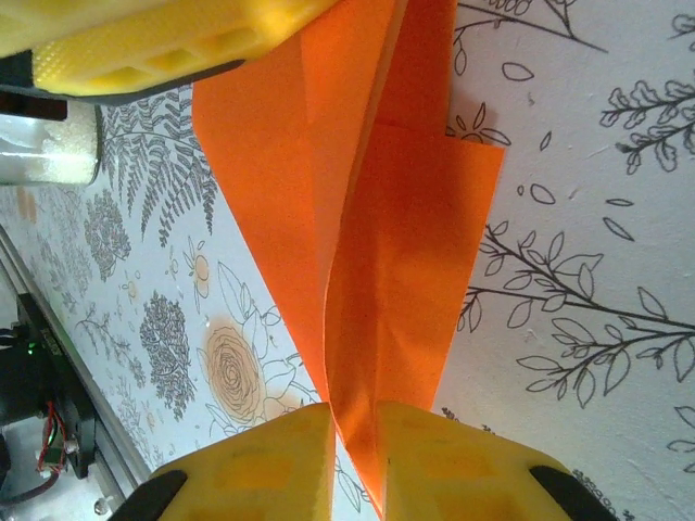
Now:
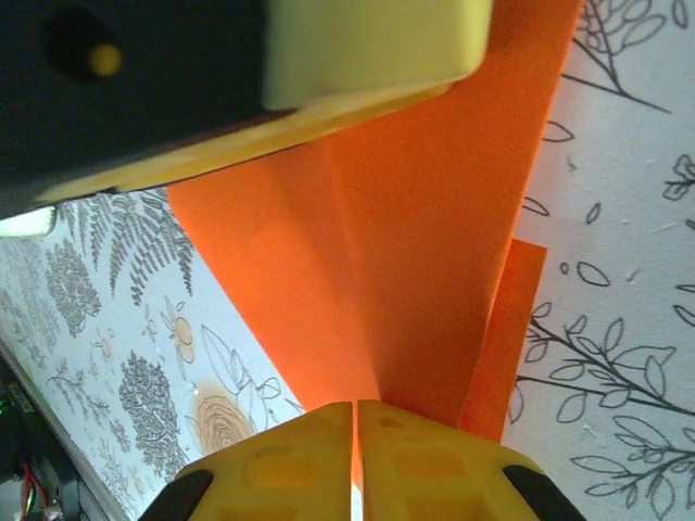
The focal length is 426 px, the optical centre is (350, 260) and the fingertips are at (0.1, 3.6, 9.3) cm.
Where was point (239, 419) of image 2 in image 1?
[243, 347]
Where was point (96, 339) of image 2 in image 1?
[123, 281]
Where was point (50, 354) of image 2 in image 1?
[81, 299]
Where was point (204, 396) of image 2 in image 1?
[215, 328]
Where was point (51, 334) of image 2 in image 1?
[84, 280]
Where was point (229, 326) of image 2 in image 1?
[241, 259]
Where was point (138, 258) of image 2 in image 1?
[168, 203]
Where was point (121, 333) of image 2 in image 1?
[146, 274]
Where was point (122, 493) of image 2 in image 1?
[134, 427]
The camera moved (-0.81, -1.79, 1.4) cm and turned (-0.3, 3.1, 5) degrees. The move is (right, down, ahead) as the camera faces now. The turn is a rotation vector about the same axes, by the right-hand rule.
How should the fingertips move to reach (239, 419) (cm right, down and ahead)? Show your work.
In image 1: (243, 347)
Lens distortion: small
With the camera's turn undone = (243, 347) rotated by (0.3, -3.1, -5) degrees = (226, 356)
Shift in y = 356 - 419 = -63 px
Pixels from centre = 356 - 260 = 96 px
Depth = (focal length * move down - pixels from centre * move ahead) / shift = (426 * (-1.79) - 96 * 1.4) / (-63) = (-762.54 - 134.4) / (-63) = -896.94 / (-63) = 14.2 cm
Right of the camera = (x - centre x) * depth / focal length = (239 - 350) * 14.2 / 426 = -3.7 cm
Down from the camera = (y - centre y) * depth / focal length = (419 - 260) * 14.2 / 426 = 5.3 cm
Offset = (right, down, depth) - fingertips = (-3.7, 5.3, 14.2) - (0.1, 3.6, 9.3) = (-3.8, 1.7, 4.9) cm
If I closed now, would that point be between the fingertips? no
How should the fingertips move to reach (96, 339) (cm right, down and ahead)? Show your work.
In image 1: (123, 281)
Lens distortion: small
With the camera's turn undone = (123, 281) rotated by (0.3, -3.1, -5) degrees = (95, 301)
Shift in y = 301 - 339 = -38 px
Pixels from centre = 301 - 260 = 41 px
Depth = (focal length * move down - pixels from centre * move ahead) / shift = (426 * (-1.79) - 41 * 1.4) / (-38) = (-762.54 - 57.4) / (-38) = -819.94 / (-38) = 21.6 cm
Right of the camera ≈ -13.1 cm
Down from the camera ≈ 4.1 cm
Offset = (right, down, depth) - fingertips = (-13.1, 4.1, 21.6) - (0.1, 3.6, 9.3) = (-13.2, 0.5, 12.3) cm
If I closed now, would that point be between the fingertips? no
